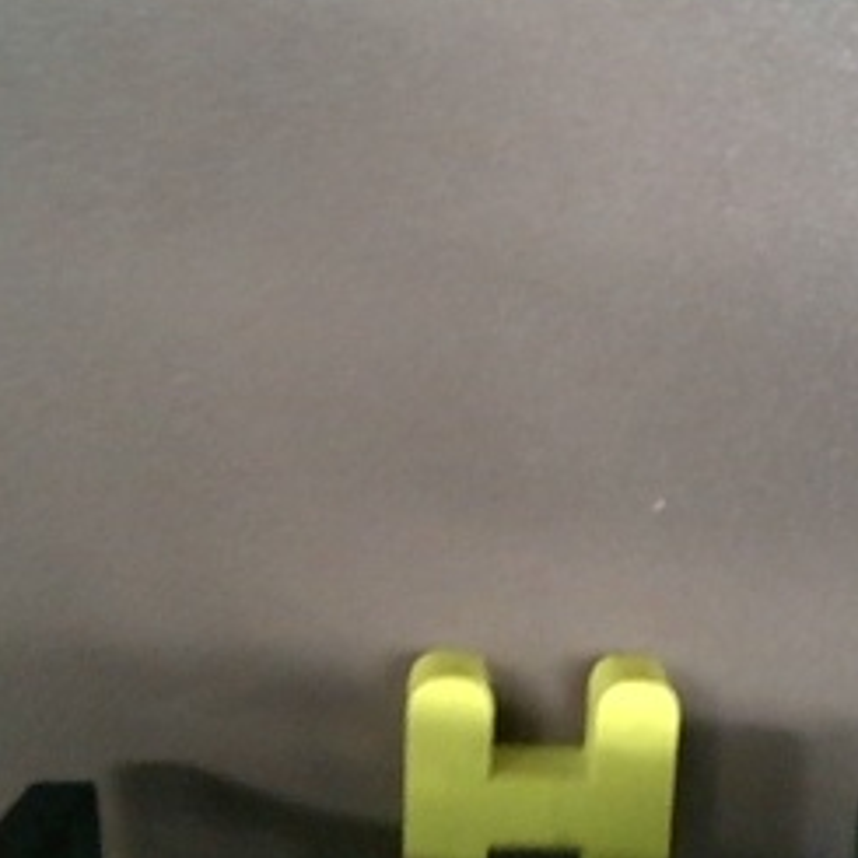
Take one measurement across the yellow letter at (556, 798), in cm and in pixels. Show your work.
True span ≈ 2.9 cm
Endpoints: (407, 795), (673, 801)
Apparent span = √((673 − 407)² + (801 − 795)²) = 266 px
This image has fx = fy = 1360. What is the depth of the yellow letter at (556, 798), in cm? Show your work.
Distance from the camera = focal length × true span ÷ apparent span = 1360 × 2.9 ÷ 266 = 14.8 cm
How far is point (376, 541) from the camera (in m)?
0.149
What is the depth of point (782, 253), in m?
0.145
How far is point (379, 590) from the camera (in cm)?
15.0
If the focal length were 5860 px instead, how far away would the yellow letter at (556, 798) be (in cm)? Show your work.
Distance from the camera = focal length × true span ÷ apparent span = 5860 × 2.9 ÷ 266 = 63.9 cm
